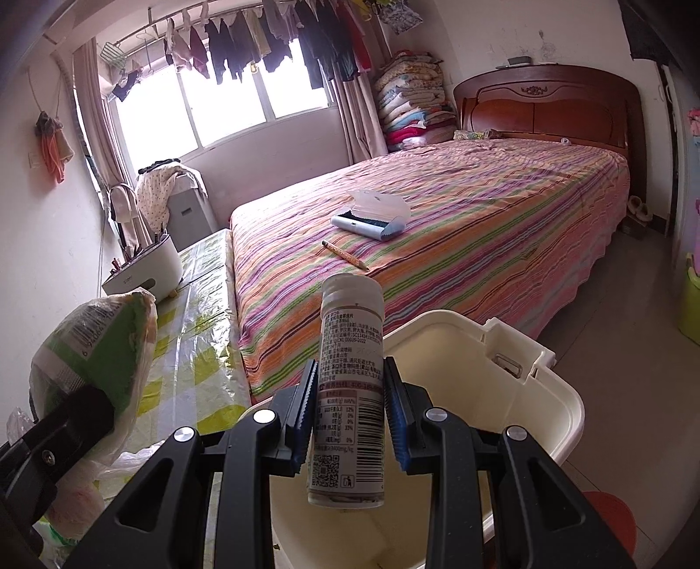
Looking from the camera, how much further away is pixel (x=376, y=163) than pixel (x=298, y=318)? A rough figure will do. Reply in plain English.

96 centimetres.

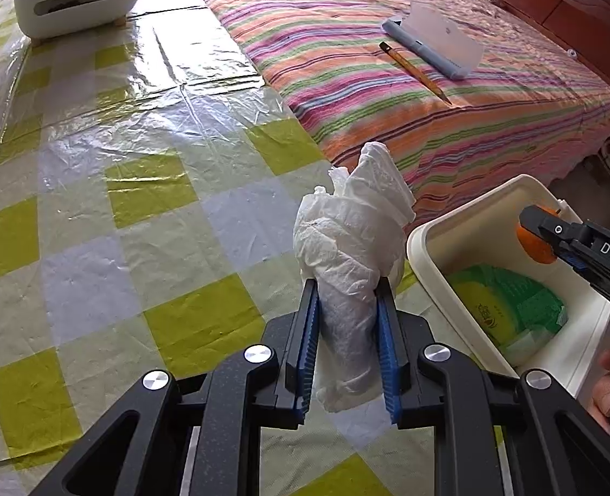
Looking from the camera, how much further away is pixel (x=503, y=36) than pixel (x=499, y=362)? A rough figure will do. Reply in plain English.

64 centimetres.

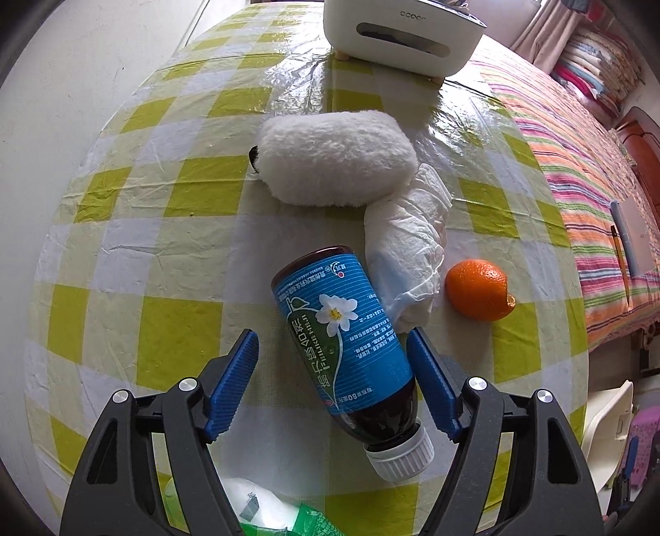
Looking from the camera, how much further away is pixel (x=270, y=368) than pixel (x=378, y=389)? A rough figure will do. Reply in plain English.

4 centimetres.

